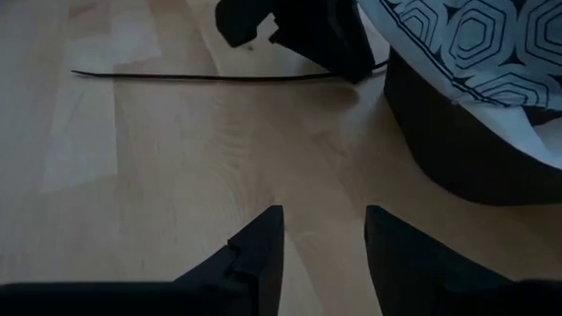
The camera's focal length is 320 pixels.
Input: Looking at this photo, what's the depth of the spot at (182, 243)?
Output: Roughly 174 mm from the viewpoint.
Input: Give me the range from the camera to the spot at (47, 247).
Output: Maybe 173 mm.
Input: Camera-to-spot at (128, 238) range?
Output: 176 mm from the camera.
